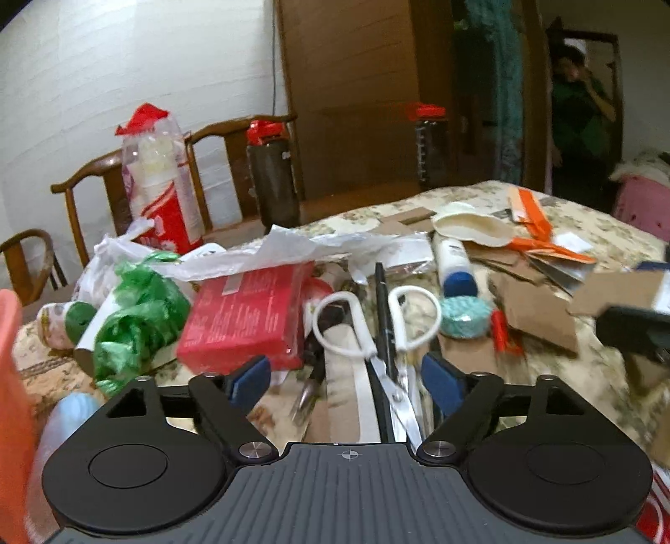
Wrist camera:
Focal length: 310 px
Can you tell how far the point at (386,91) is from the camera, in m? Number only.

0.781

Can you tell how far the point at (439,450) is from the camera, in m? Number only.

0.060

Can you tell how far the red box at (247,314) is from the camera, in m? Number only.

0.203

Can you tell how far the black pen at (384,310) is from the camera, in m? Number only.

0.230

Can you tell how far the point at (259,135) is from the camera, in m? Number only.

0.410

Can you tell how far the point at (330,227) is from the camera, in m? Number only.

0.449

